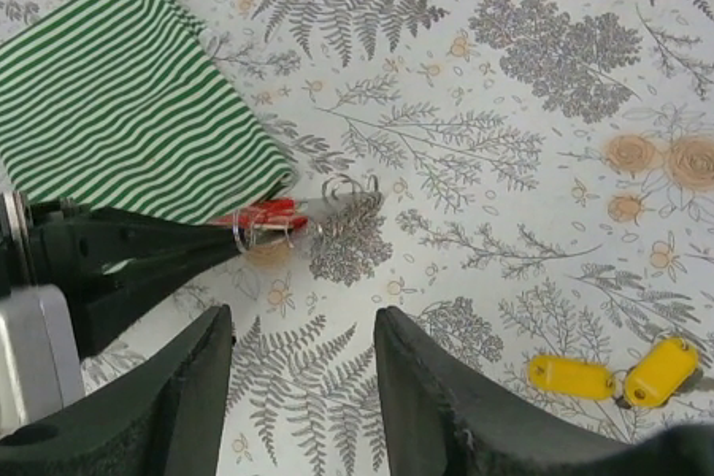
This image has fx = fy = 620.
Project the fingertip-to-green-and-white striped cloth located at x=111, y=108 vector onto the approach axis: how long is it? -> 321 mm in the pointing direction.
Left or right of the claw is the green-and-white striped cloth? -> Pretty sure it's left.
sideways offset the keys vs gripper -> It comes to 157 mm to the right.
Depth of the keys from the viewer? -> 365 mm or so.
